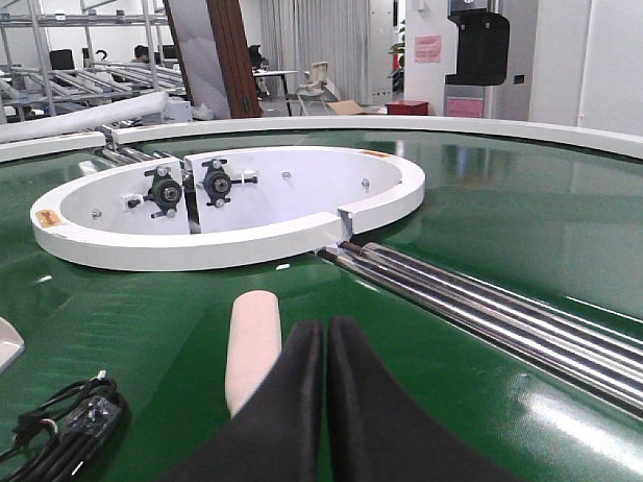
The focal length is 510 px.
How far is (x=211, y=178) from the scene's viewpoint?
1111 mm

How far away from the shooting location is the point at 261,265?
0.633m

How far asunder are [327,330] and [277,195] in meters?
1.067

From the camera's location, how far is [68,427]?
0.350 meters

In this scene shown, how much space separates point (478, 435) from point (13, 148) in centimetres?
138.3

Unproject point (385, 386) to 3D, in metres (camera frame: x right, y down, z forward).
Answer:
(0.011, 0.025, 0.088)

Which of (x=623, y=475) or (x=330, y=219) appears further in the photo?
(x=330, y=219)

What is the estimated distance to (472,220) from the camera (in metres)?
0.766

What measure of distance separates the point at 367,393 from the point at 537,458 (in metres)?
0.298

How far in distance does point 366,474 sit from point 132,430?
360mm

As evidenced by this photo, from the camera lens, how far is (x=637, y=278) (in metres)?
0.565

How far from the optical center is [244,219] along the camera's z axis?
117.4cm

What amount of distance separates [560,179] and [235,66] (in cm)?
144.4

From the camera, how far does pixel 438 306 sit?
0.523m

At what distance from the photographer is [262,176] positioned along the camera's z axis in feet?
3.802

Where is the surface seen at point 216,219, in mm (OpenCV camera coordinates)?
(-236, -48, 1155)

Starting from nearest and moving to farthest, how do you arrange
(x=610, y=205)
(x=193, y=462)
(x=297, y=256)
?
(x=193, y=462)
(x=297, y=256)
(x=610, y=205)

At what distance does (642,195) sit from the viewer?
843 millimetres

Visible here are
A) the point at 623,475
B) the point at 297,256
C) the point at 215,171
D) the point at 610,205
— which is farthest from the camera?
the point at 215,171

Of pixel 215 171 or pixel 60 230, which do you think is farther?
pixel 215 171

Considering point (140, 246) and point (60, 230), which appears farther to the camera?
point (60, 230)

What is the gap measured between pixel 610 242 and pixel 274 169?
0.705 meters

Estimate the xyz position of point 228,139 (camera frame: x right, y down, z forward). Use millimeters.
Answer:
(-284, -312, 1571)
